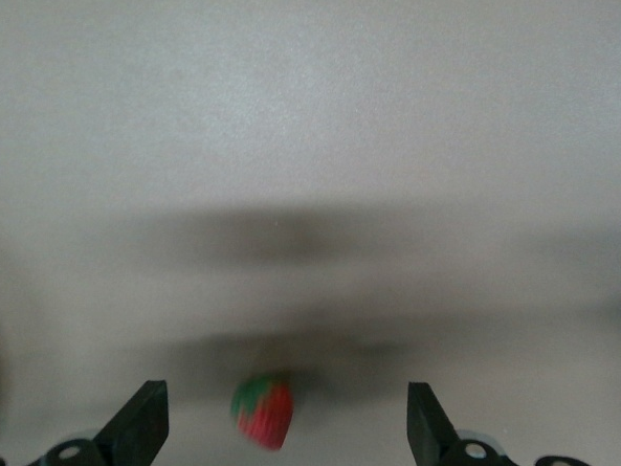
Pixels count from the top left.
Relative to the camera, the surface at [588, 97] sits at a depth of 20.6 cm.
Between the surface at [217, 113] and the surface at [341, 448], the one more in the foreground is the surface at [217, 113].
The distance between the camera and the surface at [306, 148] comes out to 20.1 cm.
In the real scene, the surface at [217, 113] and the surface at [314, 57] are separated by 5.4 cm, point to point.
Judging by eye, the surface at [178, 444] is 22.1 cm from the camera.
